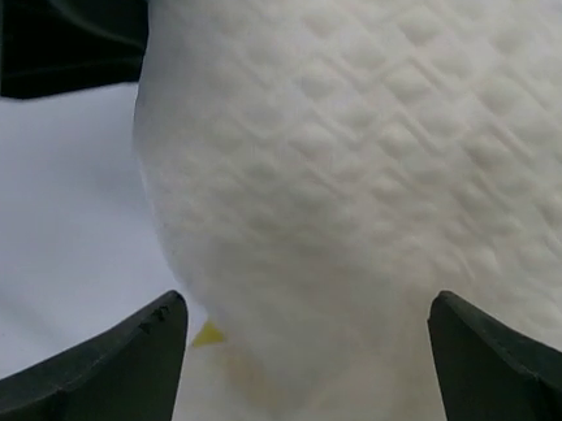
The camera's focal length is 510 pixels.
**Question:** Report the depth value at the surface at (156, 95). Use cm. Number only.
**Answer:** 16.9

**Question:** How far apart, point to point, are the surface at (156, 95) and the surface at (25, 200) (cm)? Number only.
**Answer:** 30.6

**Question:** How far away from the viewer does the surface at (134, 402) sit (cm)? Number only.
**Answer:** 10.5

